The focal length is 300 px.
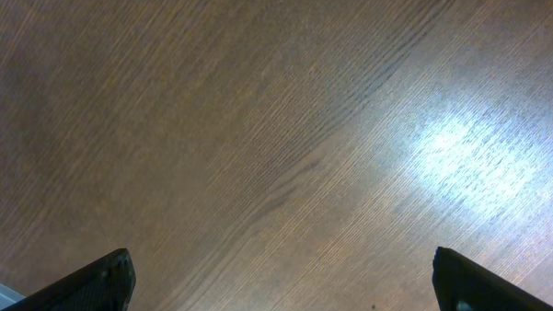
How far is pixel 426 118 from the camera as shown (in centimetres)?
29.2

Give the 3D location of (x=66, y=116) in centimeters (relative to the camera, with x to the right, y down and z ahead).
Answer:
(-19.4, -3.6, 27.4)

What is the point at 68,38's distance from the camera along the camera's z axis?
0.851ft

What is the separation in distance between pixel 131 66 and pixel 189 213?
0.489ft

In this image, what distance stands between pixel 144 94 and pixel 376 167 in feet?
0.767

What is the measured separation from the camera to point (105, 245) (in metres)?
0.303

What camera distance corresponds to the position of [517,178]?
311 mm

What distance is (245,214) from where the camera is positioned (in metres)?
0.304

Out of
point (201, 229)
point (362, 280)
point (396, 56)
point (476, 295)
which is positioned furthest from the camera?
point (362, 280)

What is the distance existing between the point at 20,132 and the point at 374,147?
1.103ft

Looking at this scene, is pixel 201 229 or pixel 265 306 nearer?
pixel 201 229

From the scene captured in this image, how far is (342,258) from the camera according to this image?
0.321 metres

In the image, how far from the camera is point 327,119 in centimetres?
28.8

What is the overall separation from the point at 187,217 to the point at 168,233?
0.026 metres

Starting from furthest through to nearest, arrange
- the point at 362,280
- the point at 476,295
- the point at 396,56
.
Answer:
1. the point at 362,280
2. the point at 396,56
3. the point at 476,295

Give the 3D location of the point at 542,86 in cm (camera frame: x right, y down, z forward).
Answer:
(26.3, -6.9, 29.1)

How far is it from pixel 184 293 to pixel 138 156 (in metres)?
0.156

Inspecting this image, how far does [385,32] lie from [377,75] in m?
0.039

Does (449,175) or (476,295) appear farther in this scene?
(449,175)

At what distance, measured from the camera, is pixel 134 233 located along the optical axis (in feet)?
0.991

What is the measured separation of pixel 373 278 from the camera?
1.077 feet

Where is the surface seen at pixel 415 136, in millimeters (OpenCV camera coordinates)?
(138, -19, 296)

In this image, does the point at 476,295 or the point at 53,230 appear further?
the point at 53,230
